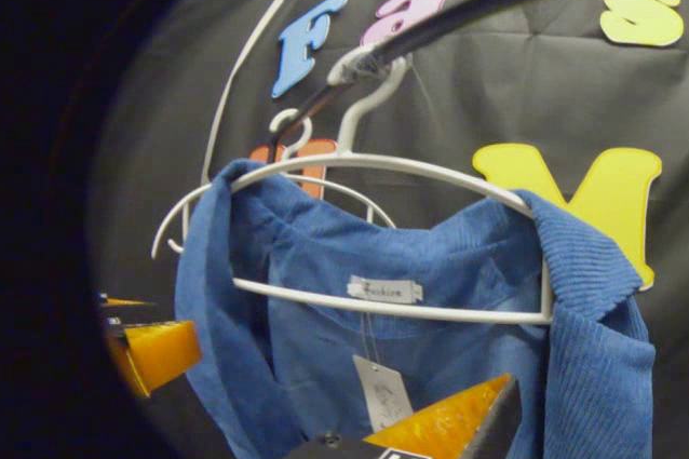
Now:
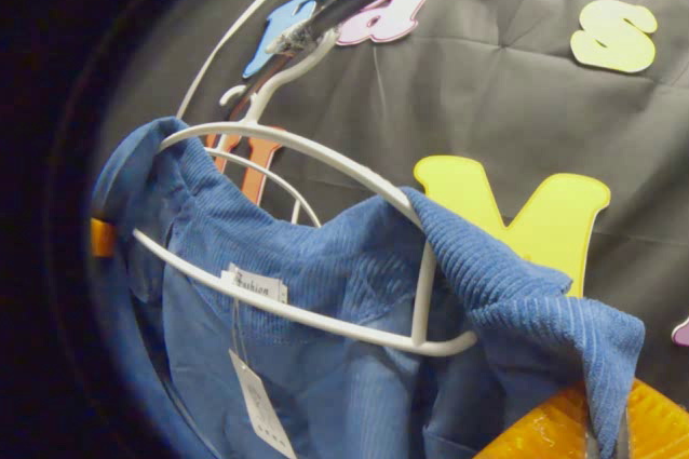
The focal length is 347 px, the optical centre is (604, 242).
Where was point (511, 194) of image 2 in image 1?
[568, 173]
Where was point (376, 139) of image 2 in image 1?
[429, 136]
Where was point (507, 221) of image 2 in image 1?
[567, 198]
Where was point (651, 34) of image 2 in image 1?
[676, 7]
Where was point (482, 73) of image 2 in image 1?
[520, 62]
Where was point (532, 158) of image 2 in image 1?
[583, 136]
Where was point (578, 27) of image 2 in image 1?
[604, 8]
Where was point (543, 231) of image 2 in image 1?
[603, 203]
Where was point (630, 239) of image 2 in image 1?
[683, 203]
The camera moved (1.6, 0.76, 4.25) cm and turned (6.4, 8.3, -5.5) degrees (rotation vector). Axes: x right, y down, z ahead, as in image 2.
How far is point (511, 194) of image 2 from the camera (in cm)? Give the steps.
Same point in image 1: (568, 173)
Lens distortion: too large to triangulate
Depth by eye: about 56.3 cm
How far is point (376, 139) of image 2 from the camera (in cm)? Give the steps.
Same point in image 1: (429, 136)
Lens distortion: too large to triangulate
Depth by eye: about 48.8 cm
